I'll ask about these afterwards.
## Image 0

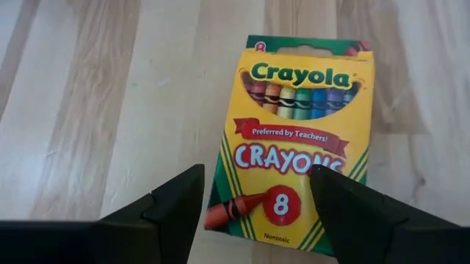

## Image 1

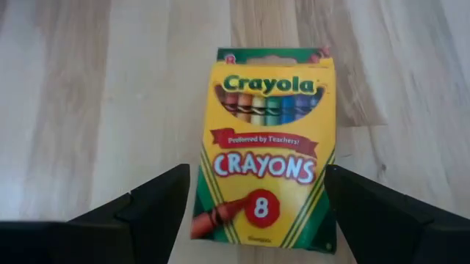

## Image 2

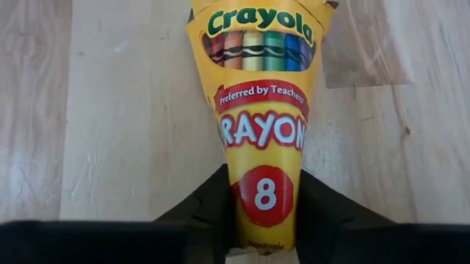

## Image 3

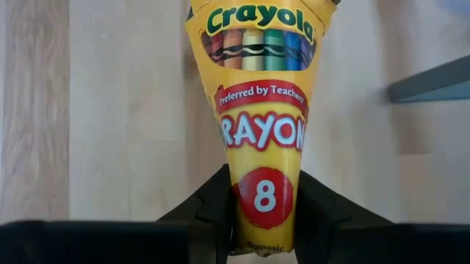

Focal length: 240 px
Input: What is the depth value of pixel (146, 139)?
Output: 0.186 metres
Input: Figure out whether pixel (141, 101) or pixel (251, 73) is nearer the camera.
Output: Pixel (251, 73)
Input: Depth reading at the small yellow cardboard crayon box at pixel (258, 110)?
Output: 0.077 metres
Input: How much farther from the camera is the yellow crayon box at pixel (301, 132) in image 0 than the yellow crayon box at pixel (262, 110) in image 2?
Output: 0.041 metres
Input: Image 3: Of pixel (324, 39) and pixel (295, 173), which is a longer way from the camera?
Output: Pixel (324, 39)
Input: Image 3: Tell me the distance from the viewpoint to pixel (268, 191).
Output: 0.076 metres
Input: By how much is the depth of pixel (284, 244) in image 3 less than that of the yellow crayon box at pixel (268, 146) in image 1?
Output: 0.045 metres
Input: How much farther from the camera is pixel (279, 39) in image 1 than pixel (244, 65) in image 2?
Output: 0.075 metres
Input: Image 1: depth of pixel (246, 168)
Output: 0.120 metres
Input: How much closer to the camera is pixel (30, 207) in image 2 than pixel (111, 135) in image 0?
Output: 0.054 metres
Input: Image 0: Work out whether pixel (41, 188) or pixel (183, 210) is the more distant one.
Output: Pixel (41, 188)
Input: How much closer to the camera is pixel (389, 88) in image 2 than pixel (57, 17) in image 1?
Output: 0.089 metres
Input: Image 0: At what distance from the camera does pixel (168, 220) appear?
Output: 0.064 metres
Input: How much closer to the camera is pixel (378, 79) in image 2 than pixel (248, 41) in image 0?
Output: 0.055 metres
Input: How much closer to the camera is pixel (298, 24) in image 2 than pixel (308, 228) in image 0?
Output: 0.025 metres
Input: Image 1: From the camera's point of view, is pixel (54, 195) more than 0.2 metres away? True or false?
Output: False
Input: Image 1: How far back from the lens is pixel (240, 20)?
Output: 0.158 metres
